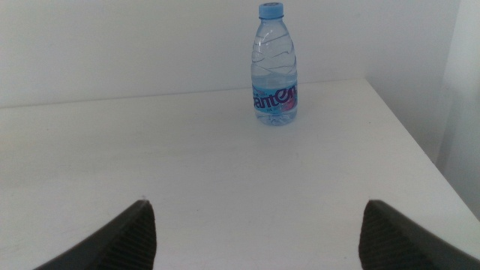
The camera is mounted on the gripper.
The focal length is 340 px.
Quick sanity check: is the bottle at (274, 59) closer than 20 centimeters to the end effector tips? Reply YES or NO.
NO
